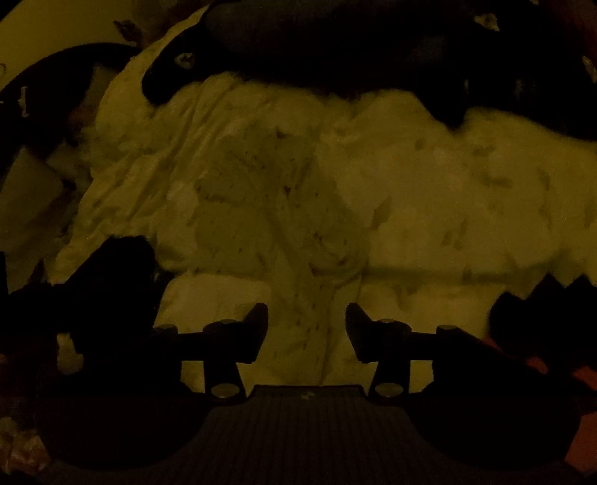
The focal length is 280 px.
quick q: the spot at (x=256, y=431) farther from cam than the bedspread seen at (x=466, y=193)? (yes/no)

No

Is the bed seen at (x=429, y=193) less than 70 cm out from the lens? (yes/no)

Yes

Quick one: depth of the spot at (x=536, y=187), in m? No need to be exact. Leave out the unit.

0.26

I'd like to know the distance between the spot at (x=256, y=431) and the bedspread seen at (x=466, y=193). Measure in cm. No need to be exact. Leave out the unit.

34

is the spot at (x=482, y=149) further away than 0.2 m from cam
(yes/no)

Yes

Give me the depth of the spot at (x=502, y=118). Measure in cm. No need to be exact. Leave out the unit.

30

